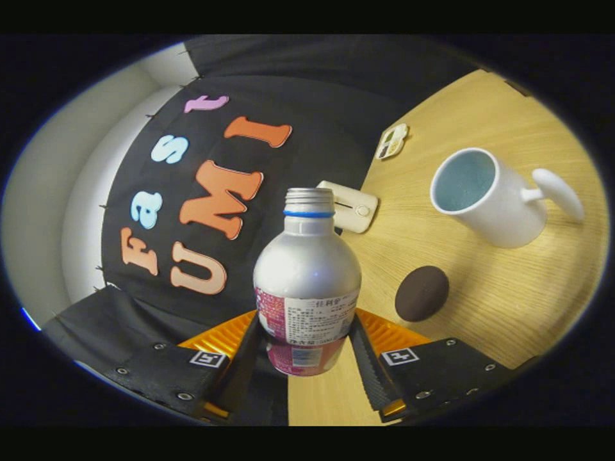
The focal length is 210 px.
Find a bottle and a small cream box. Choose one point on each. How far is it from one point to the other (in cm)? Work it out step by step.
Bottle: at (307, 282), depth ≈ 9.9 cm
Small cream box: at (353, 211), depth ≈ 49.4 cm
Difference in the image plane ≈ 16.6 cm
Depth difference = 49.4 - 9.9 = 39.5 cm
Straight-line distance = √(difference in the image plane² + depth difference²) = √(16.6² + 39.5²) = 42.8 cm
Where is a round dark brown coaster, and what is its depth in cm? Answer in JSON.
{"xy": [421, 293], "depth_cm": 26.5}
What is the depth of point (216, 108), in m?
0.684
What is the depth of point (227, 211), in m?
0.824
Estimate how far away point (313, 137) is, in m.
0.721
